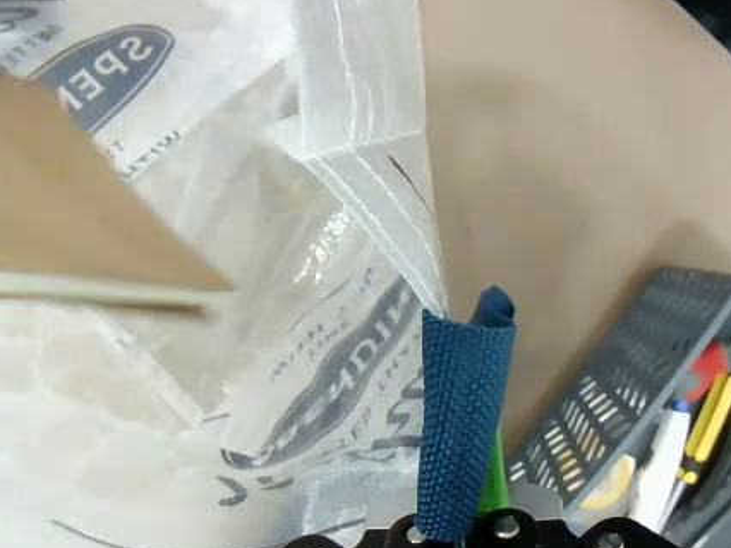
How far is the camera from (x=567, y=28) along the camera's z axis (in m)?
0.36

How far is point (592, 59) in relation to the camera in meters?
0.36

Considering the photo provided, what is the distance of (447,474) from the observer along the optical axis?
0.10 metres

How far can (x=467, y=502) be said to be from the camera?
100 mm

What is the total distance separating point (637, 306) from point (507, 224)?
3.88 inches

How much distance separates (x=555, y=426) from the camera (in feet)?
1.21

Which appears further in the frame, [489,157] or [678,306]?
[489,157]

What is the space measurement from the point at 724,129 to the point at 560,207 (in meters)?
0.13

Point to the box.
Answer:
(4,176)

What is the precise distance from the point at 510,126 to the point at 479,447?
30.1 cm

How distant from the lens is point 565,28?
35.7 centimetres

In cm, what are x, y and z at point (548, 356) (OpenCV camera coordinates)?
(11.7, 5.2, 38.5)

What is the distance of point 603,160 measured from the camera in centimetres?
36.7

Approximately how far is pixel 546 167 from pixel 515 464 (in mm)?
195

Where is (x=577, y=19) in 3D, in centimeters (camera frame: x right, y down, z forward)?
(13.2, -16.2, 35.6)

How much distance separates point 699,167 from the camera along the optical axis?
36.2cm
